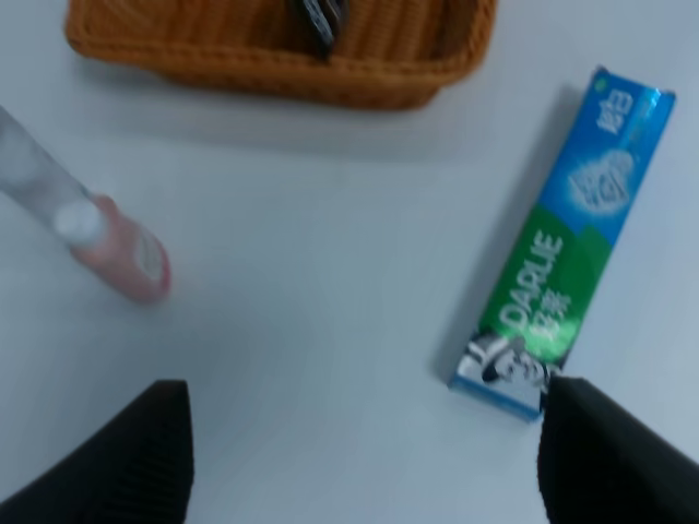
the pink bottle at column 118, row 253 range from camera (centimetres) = 38
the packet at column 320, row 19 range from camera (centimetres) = 42
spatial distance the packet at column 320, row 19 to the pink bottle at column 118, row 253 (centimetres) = 19
